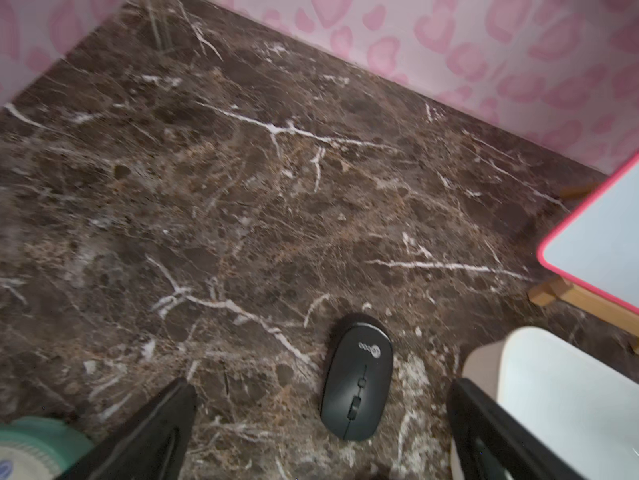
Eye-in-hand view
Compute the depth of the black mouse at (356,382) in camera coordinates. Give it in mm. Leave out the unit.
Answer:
223
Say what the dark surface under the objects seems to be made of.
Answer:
It seems to be made of polished marble or a marble-look stone.
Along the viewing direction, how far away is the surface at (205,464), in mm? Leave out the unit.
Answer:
201
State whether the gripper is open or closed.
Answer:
The gripper is open, with a wide gap between its two fingers.
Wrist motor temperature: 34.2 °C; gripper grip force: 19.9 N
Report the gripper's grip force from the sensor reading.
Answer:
19.9 N
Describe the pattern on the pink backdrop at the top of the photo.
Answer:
It has a pattern of pink hearts, some with darker spots.
